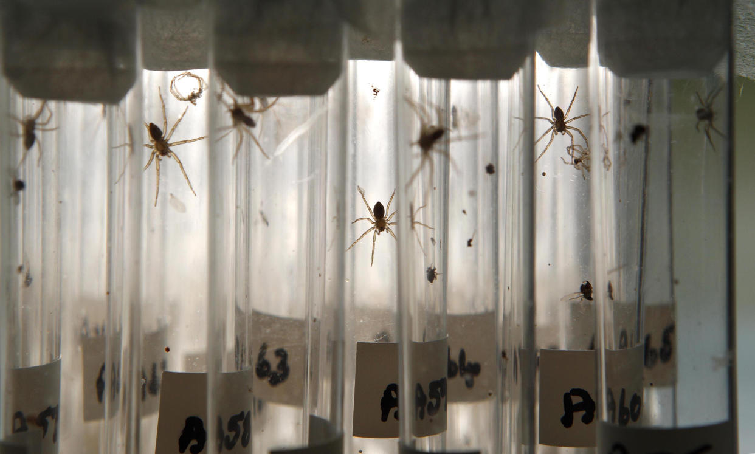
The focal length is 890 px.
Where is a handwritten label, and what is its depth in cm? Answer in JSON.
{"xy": [667, 440], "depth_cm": 10.3}
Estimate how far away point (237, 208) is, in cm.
11.2
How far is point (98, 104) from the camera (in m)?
0.117
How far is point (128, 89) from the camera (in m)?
0.117
